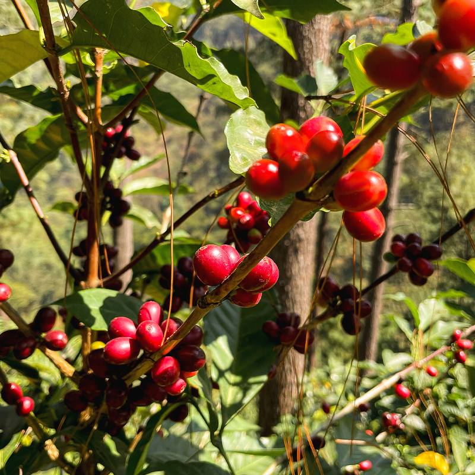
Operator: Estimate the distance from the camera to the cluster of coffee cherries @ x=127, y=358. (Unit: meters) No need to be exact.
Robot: From the look of it, the cluster of coffee cherries @ x=127, y=358 is 0.23 m from the camera.
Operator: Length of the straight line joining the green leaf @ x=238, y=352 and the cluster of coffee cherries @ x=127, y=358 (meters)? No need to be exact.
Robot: The straight-line distance between the green leaf @ x=238, y=352 and the cluster of coffee cherries @ x=127, y=358 is 0.09 m.
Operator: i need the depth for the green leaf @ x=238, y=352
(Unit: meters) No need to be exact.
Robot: Relative to the camera, the green leaf @ x=238, y=352 sits at a depth of 0.31 m.
